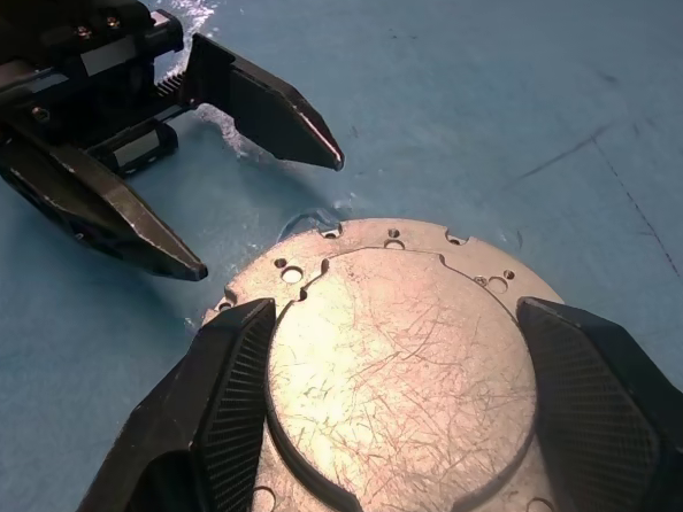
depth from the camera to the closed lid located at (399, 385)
0.091 m

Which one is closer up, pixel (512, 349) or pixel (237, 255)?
pixel (512, 349)

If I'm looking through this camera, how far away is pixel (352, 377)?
0.092 m

